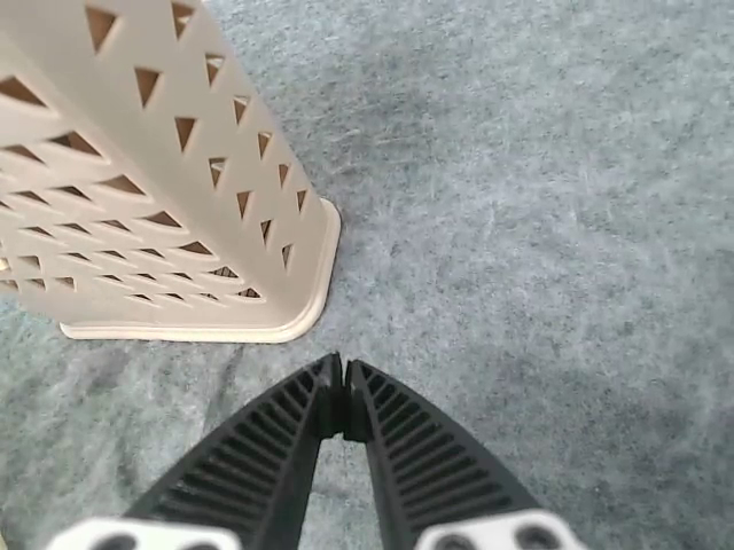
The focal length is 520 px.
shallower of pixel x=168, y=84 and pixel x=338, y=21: pixel x=168, y=84
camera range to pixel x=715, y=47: 22.0 centimetres
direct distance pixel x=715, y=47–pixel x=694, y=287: 11.7 centimetres
